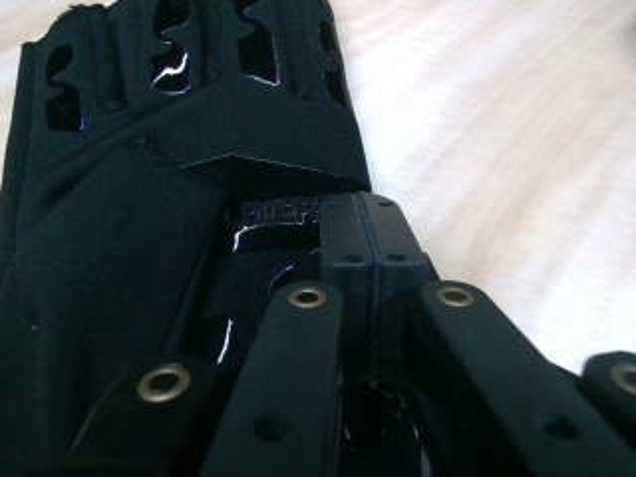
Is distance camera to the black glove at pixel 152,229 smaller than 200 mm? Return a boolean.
true

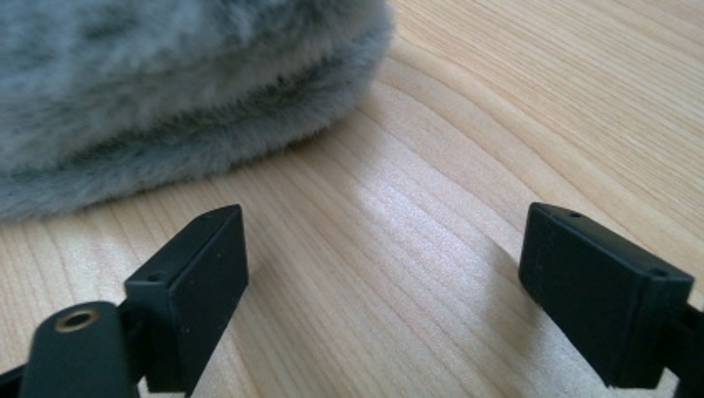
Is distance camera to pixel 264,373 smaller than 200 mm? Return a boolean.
true

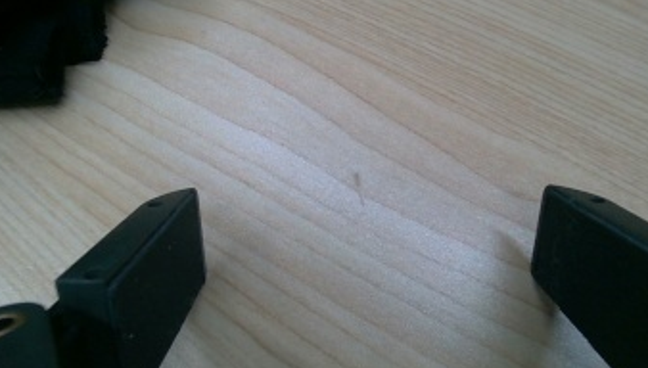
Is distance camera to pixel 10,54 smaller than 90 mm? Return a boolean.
false

